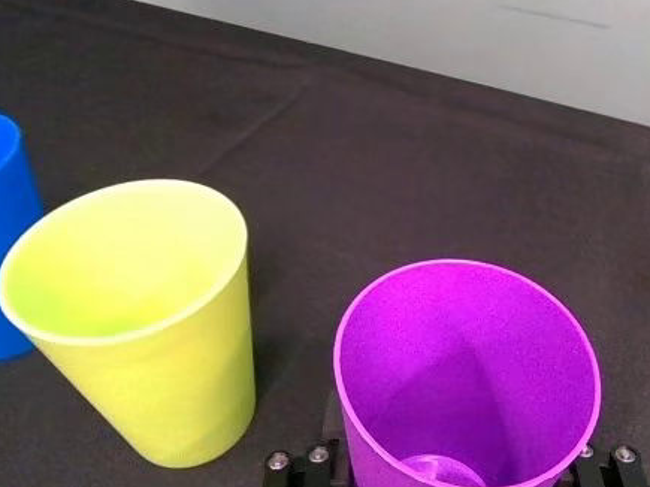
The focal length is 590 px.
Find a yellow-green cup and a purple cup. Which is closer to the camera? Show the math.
Yellow-green cup: pixel (124, 284), depth ~ 19.5 cm
Purple cup: pixel (469, 381), depth ~ 17.1 cm
Depths: 17.1 < 19.5
Closer: purple cup
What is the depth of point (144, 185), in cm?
18.2
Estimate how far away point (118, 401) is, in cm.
16.0
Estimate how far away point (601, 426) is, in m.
0.214
